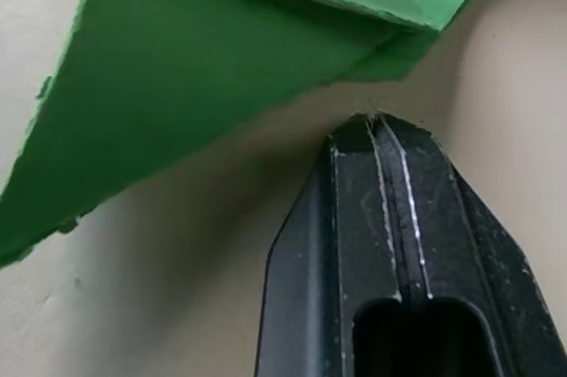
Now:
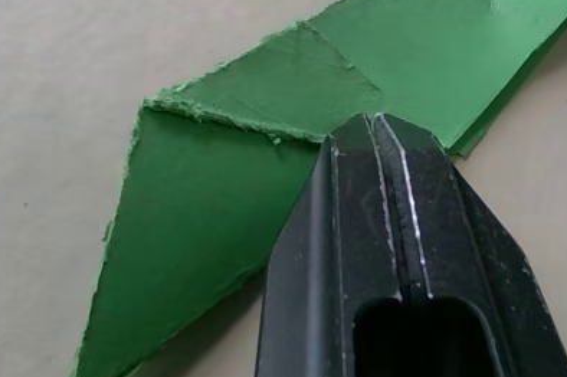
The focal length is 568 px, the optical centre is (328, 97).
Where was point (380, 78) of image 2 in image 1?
moved
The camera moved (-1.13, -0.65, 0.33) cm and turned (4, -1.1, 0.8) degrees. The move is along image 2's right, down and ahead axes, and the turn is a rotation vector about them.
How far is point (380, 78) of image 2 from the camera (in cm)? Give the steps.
In image 1: it moved, so can't triangulate
Depth ≈ 11.3 cm
